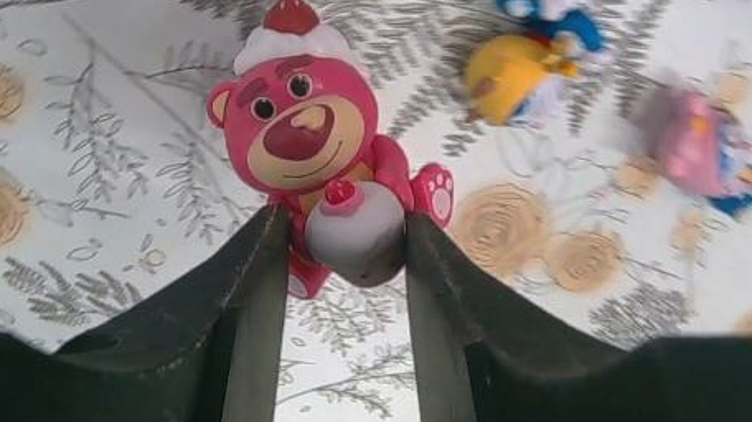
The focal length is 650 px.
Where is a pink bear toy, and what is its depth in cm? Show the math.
Position in the image: (703, 145)
Edges: (691, 192), (734, 116)
Apparent size = sqrt((734 - 691)^2 + (192 - 116)^2) = 87 px
Physical size ≈ 2.9 cm
Distance = focal length * physical size / apparent size = 650 * 2.9 / 87 = 21.7 cm
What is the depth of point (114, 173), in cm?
20.5
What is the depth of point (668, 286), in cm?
26.0
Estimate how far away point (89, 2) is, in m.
0.18
